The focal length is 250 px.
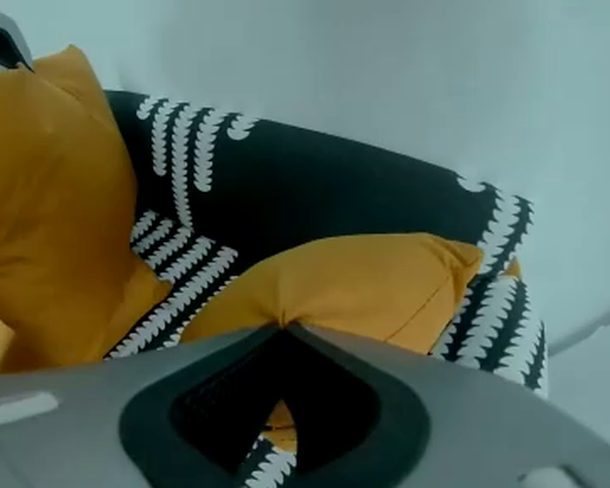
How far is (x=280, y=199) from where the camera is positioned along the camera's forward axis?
1.501 feet

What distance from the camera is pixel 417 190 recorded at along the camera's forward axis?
1.248ft

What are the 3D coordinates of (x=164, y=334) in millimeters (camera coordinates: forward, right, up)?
(443, -263, -178)

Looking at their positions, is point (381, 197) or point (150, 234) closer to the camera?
point (381, 197)

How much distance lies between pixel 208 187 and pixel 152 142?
17.9cm

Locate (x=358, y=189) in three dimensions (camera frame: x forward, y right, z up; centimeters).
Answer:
(40.3, 8.7, 8.7)

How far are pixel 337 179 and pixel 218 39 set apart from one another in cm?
32.3

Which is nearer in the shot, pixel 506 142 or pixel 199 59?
pixel 506 142

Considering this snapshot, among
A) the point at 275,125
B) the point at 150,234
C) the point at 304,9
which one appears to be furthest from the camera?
the point at 150,234

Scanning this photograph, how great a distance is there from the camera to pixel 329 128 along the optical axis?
40.5 cm

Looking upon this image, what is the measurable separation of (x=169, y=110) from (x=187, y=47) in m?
0.139

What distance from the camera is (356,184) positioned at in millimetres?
401

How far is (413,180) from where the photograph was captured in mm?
380

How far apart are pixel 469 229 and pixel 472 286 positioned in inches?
3.88

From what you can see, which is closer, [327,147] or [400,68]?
[400,68]

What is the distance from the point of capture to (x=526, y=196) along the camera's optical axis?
35.1 cm

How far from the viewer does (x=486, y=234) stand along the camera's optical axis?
0.358m

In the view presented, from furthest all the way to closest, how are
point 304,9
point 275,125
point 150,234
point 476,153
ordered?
1. point 150,234
2. point 275,125
3. point 476,153
4. point 304,9

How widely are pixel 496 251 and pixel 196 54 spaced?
628 millimetres

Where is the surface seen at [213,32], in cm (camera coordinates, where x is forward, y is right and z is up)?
(32.9, -15.6, 35.8)

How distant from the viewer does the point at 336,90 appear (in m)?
0.348

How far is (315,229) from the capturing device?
0.464 m

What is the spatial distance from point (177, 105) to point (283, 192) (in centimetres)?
30.6
